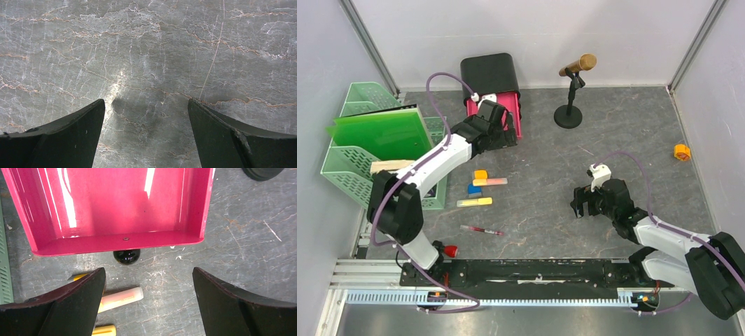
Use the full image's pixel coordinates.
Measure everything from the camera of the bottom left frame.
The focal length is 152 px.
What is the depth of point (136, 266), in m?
0.280
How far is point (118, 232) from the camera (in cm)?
17.6
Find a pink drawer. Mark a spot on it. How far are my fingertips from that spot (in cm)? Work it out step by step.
Where the fingertips would meet: at (149, 271), depth ≈ 14.9 cm
Pink drawer: at (115, 206), depth ≈ 16.6 cm
Ahead = object depth - fingertip depth = 16.6 - 14.9 = 1.7 cm
Right of the fingertips ≈ -3.7 cm
Down from the fingertips ≈ -6.9 cm
Straight-line distance = sqrt(ahead^2 + right^2 + down^2) = sqrt(1.7^2 + (-3.7)^2 + (-6.9)^2) = 8.0 cm
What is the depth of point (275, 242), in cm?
33.3
